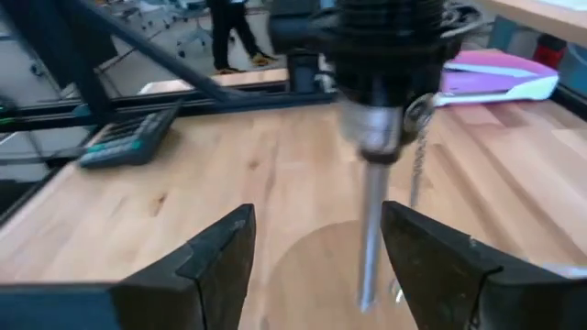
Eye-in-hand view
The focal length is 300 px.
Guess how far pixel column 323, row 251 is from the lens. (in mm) Somewhere near 256 mm.
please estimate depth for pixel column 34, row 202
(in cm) Estimated at 35.9 cm.
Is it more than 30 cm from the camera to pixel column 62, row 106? Yes
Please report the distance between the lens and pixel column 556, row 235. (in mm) 243 mm from the camera.
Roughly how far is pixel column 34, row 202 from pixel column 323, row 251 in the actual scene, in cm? That's roughly 36.1 cm.
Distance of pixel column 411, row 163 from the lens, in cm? Looks like 34.1 cm.
